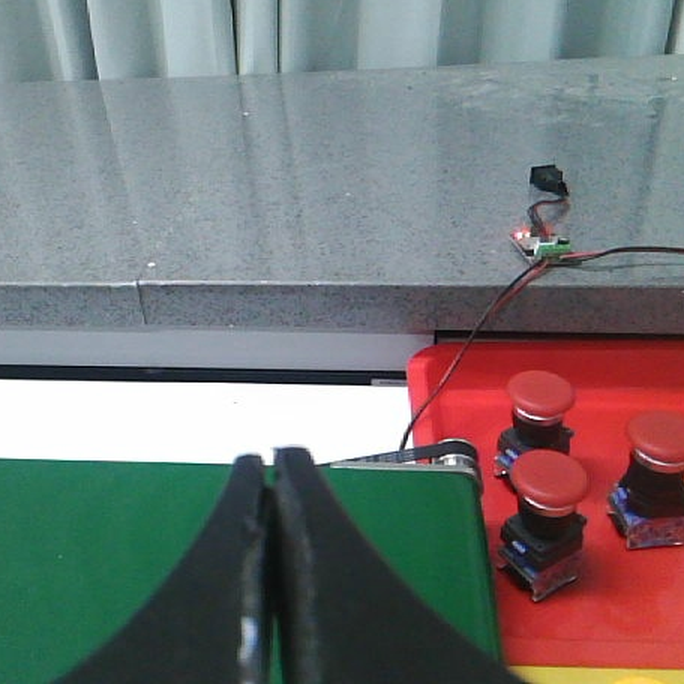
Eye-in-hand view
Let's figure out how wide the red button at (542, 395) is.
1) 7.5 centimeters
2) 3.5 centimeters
2
